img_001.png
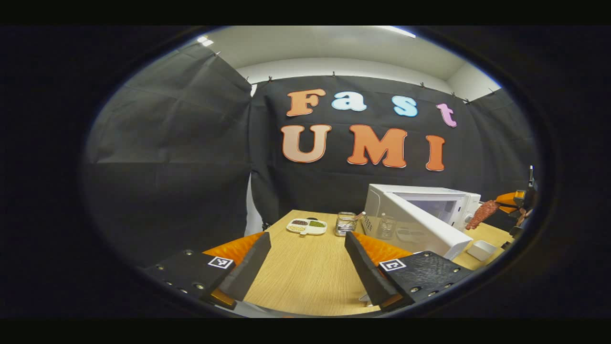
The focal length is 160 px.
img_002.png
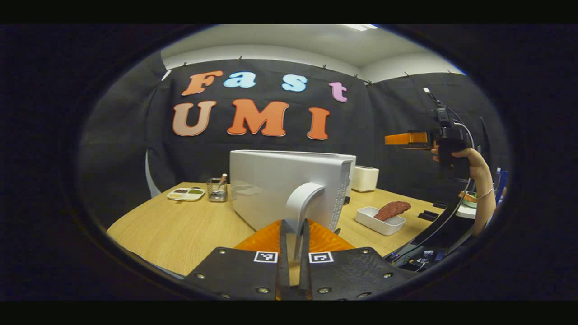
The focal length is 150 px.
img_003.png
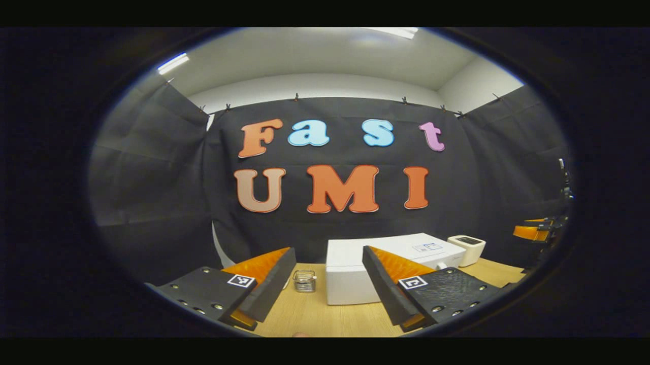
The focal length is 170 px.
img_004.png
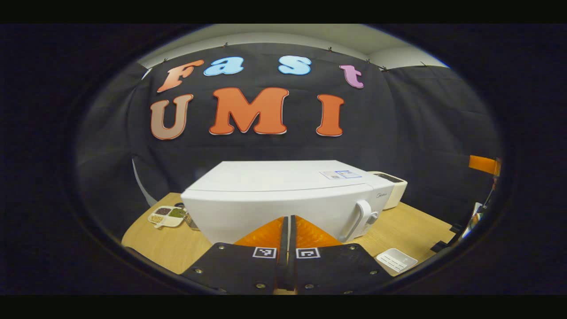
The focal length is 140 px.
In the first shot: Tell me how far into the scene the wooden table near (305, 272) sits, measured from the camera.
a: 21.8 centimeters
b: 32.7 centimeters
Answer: b
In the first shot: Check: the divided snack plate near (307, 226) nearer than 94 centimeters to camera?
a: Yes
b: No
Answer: a
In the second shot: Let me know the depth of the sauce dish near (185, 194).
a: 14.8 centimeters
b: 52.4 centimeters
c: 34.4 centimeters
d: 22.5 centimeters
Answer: b
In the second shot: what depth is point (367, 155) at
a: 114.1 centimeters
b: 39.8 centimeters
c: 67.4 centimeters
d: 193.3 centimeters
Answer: a
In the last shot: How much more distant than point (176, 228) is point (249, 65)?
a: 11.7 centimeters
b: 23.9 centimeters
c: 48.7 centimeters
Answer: b
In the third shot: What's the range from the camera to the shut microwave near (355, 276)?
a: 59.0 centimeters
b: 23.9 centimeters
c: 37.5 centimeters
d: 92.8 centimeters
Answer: c
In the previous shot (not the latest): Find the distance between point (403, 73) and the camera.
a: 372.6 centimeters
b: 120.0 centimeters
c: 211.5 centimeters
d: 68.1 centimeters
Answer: b
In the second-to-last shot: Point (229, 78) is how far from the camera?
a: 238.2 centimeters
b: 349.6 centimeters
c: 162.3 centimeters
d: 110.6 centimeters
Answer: d
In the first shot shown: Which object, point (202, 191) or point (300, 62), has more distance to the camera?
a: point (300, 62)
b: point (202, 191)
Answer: a
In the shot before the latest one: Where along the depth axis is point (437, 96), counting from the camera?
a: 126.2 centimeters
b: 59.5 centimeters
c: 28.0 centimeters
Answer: a
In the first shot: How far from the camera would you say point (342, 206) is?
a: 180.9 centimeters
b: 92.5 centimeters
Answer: b
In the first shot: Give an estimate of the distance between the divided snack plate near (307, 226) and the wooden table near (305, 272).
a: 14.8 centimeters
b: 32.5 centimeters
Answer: b
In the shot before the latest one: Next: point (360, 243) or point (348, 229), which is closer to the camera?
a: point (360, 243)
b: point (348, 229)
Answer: a
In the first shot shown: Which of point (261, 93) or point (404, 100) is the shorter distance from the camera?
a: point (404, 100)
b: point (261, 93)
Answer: a
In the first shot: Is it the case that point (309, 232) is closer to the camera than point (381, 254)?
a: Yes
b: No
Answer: b
